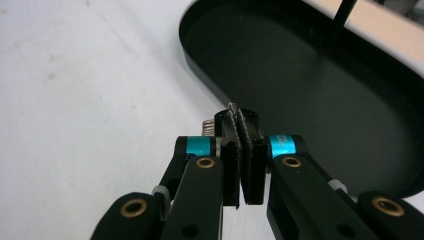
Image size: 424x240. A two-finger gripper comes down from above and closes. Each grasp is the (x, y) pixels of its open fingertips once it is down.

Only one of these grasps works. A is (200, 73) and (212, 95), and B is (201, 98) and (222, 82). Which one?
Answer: B

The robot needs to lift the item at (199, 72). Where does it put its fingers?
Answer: [[196, 89], [215, 77]]

